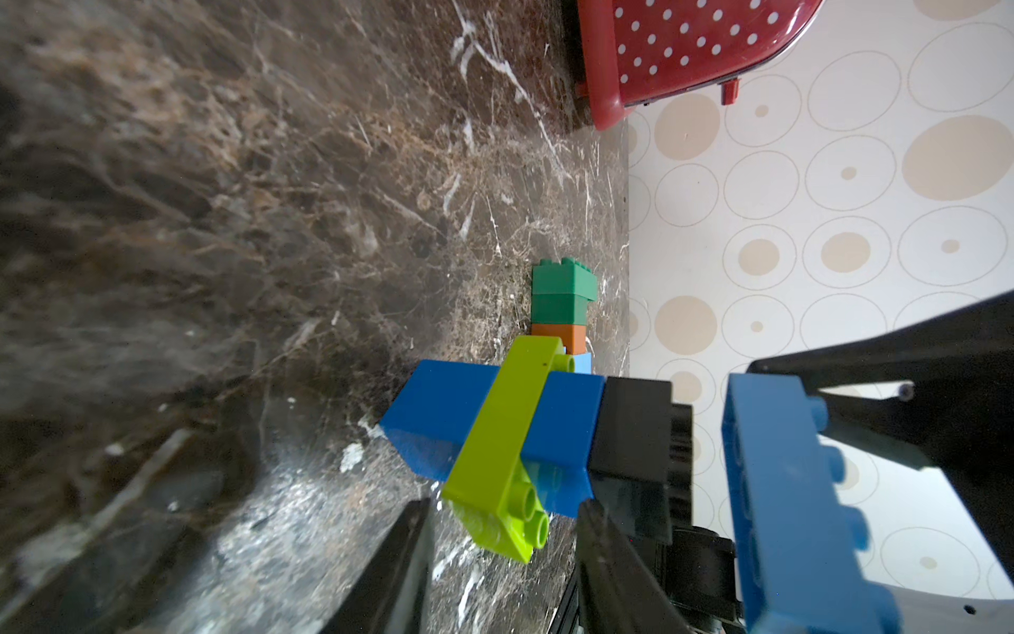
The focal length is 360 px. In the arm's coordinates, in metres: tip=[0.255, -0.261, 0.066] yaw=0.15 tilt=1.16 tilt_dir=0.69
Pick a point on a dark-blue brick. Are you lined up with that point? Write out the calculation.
Dark-blue brick: at (440, 418)
Spot straight below the gripper: (501, 517)
Offset right in the image ≈ 0.016 m, after correcting for the viewing angle (in raw pixels, the point is left of the landing spot)
Offset up in the image ≈ 0.018 m
Image right, in the arm's axes = (cos(yaw), sin(yaw)) = (cos(0.15), sin(0.15)) = (0.989, 0.149)
Image up, in the arm's axes = (-sin(yaw), cos(yaw)) = (-0.149, 0.989)
Move = offset right * image right + offset up * image up = 0.016 * (0.989, 0.149) + 0.018 * (-0.149, 0.989) = (0.013, 0.020) m
New position = tip + move = (0.255, -0.261) + (0.013, 0.020) = (0.268, -0.241) m
Distance to move = sqrt(0.013^2 + 0.020^2) = 0.024 m
Lined up (within 0.02 m)? 0.024 >= 0.02, so no
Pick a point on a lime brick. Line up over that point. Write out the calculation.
Lime brick: at (506, 435)
Spot straight below the gripper: (501, 517)
Offset right in the image ≈ 0.012 m
Offset up in the image ≈ 0.017 m
Image right, in the arm's axes = (cos(yaw), sin(yaw)) = (cos(0.15), sin(0.15)) = (0.989, 0.149)
Image up, in the arm's axes = (-sin(yaw), cos(yaw)) = (-0.149, 0.989)
Move = offset right * image right + offset up * image up = 0.012 * (0.989, 0.149) + 0.017 * (-0.149, 0.989) = (0.009, 0.019) m
New position = tip + move = (0.255, -0.261) + (0.009, 0.019) = (0.264, -0.242) m
Distance to move = sqrt(0.009^2 + 0.019^2) = 0.021 m
Lined up to begin with (within 0.02 m)? 0.021 >= 0.02, so no
